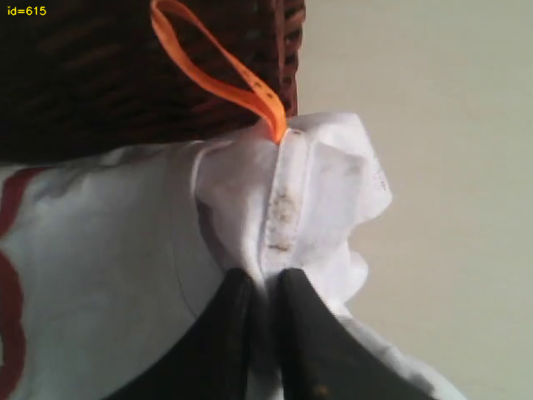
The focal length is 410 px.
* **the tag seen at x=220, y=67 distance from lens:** 17.4 cm
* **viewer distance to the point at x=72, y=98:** 19.5 cm
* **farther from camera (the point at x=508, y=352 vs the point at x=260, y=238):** the point at x=508, y=352
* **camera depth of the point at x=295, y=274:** 11.0 cm
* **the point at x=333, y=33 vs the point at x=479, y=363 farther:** the point at x=333, y=33
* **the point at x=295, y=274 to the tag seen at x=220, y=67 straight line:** 10.4 cm
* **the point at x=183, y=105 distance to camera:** 20.7 cm
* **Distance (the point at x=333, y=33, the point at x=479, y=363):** 21.6 cm
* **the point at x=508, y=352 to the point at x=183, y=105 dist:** 21.0 cm
